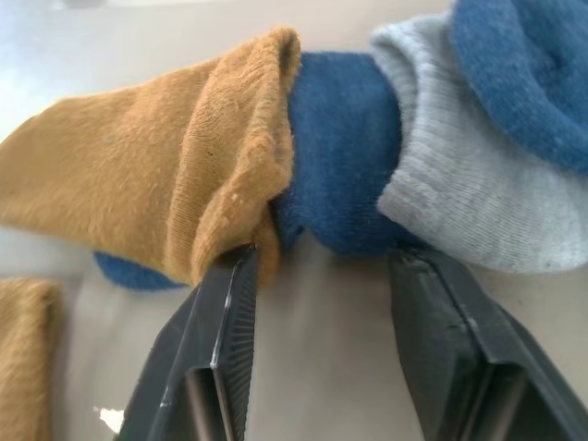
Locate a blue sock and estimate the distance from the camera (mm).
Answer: x=345, y=151, 99 mm
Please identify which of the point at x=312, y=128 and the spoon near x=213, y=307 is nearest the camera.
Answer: Not in this picture
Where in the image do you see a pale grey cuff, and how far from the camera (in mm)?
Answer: x=460, y=175, 80 mm
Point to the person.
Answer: Can't see any person
